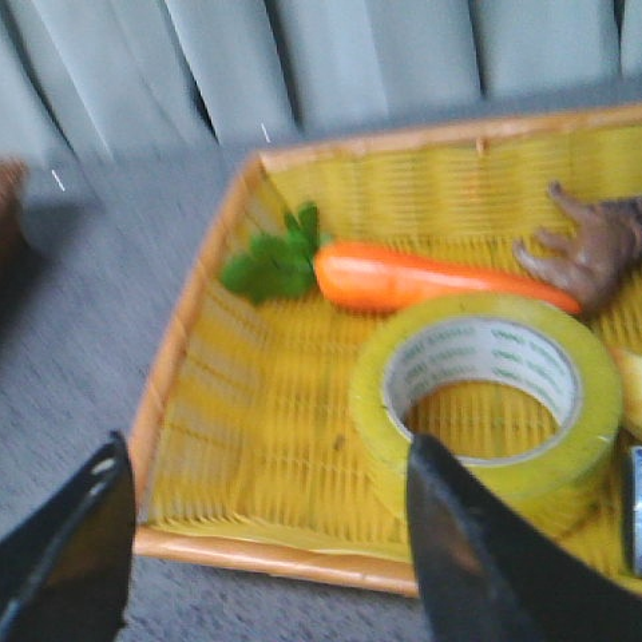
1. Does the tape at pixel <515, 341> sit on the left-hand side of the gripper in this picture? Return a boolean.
False
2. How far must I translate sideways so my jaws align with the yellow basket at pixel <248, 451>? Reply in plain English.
Around 0.004 metres to the left.
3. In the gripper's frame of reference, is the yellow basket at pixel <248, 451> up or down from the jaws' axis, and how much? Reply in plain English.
You'd move 0.119 metres down.
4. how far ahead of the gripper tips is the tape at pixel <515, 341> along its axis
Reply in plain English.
It's 0.187 metres.
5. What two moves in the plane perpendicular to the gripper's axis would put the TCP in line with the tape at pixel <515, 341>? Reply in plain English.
Move 0.124 metres to the right and 0.055 metres down.
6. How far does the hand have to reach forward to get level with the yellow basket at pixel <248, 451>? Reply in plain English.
Around 0.195 metres forward.
